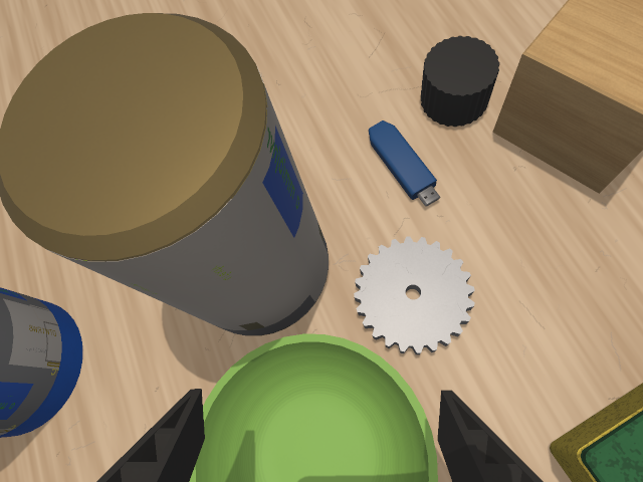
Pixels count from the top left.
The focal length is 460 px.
How far do you reckon the cap at x=458, y=80 is from the bowl at x=314, y=418? Use inches. Digits only. 6.3
Let me know the depth of the can at x=165, y=172. Use inches. Digits only. 3.8
The cube at x=581, y=91 is less than 10 inches from camera, true? Answer yes or no. yes
Any idea how far the cube at x=581, y=91 is from the gear at x=421, y=312? Use inches. Digits only. 4.0
In terms of distance from the camera, does the bowl at x=314, y=418 exceed the plug at x=403, y=163? Answer yes or no. no
Need depth of point x=481, y=301 from the camera. Use inches. Digits only. 7.8
Camera-to-gear at x=421, y=312 range? Use inches. Digits only. 7.5
Report the depth value at the cap at x=458, y=80. Use inches. Digits only. 8.1
